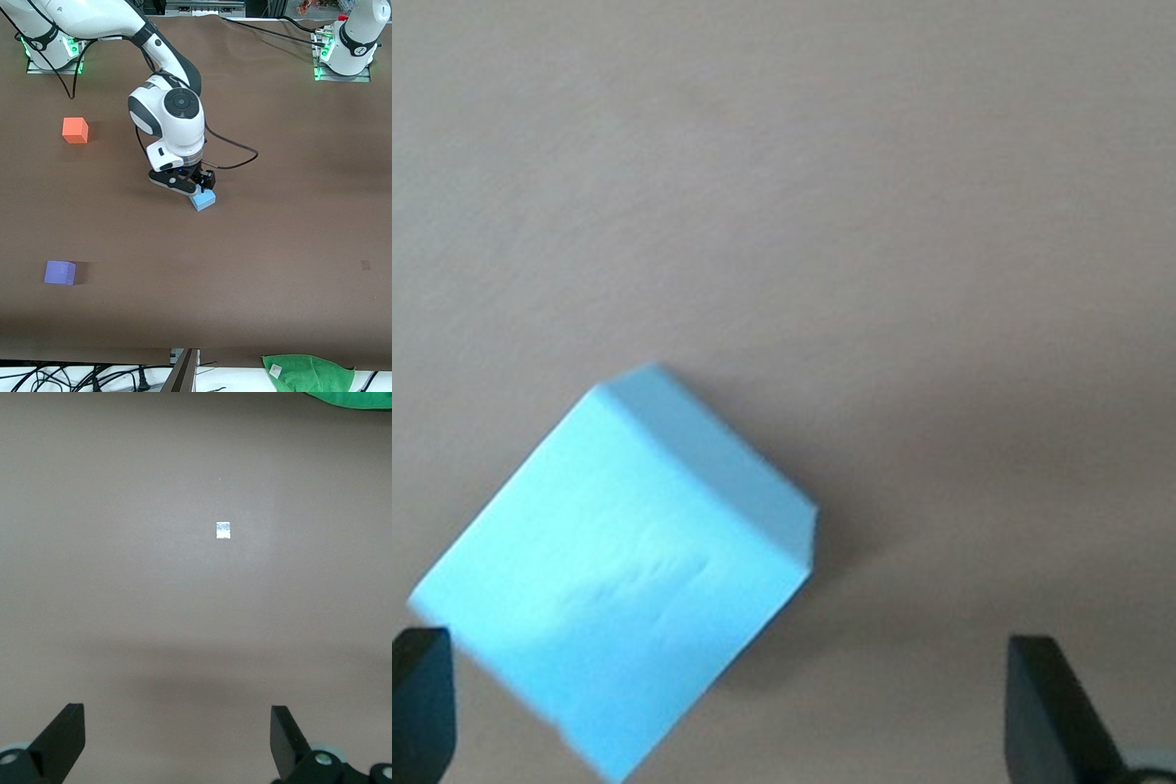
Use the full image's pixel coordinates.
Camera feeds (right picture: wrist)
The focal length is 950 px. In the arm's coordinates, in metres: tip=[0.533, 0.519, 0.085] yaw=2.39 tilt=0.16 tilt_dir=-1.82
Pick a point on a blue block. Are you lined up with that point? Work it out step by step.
Blue block: at (614, 570)
Going straight down, the gripper lands at: (757, 603)
Offset right in the image ≈ -0.029 m
Offset up in the image ≈ 0.007 m
Image right, in the arm's axes = (cos(yaw), sin(yaw)) = (cos(2.39), sin(2.39)) = (-0.731, 0.683)
Image up, in the arm's axes = (-sin(yaw), cos(yaw)) = (-0.683, -0.731)
Move = offset right · image right + offset up · image up = -0.029 · (-0.731, 0.683) + 0.007 · (-0.683, -0.731) = (0.016, -0.025) m
Goal = tip + move = (0.533, 0.519) + (0.016, -0.025) = (0.549, 0.494) m
Length of the move = √(0.016² + (-0.025)²) = 0.030 m
Lined up (within 0.02 m)? 0.030 ≥ 0.02, so no
